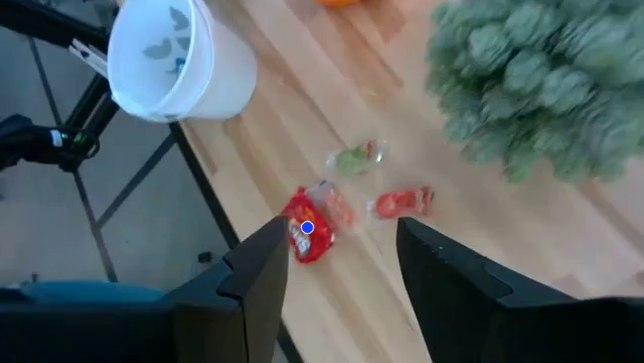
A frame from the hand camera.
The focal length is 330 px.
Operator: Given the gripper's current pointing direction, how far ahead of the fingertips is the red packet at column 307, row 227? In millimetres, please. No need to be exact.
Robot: 218 mm
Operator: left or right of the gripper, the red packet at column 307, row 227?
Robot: left
